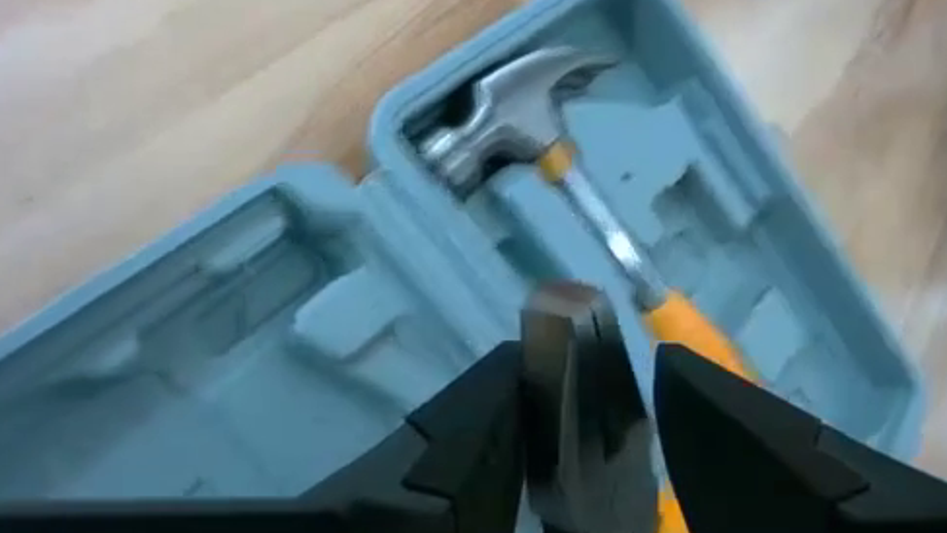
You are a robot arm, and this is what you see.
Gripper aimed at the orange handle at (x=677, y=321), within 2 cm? Nope
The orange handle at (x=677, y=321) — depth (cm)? The orange handle at (x=677, y=321) sits about 18.5 cm away.
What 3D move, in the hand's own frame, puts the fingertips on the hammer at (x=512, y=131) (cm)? In the end effector's own frame, reaching the hammer at (x=512, y=131) takes a move of 2.0 cm left, 3.0 cm up and 7.6 cm forward.
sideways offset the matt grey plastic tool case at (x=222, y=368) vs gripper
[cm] 7.9 cm left.
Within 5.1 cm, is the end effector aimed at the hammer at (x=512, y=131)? Yep
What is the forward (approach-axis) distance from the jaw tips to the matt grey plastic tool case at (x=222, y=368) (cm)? Close to 2.1 cm.
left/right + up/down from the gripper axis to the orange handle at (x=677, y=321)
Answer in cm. To center the orange handle at (x=677, y=321) on the tool axis, the gripper moves 2.8 cm right and 2.5 cm down.
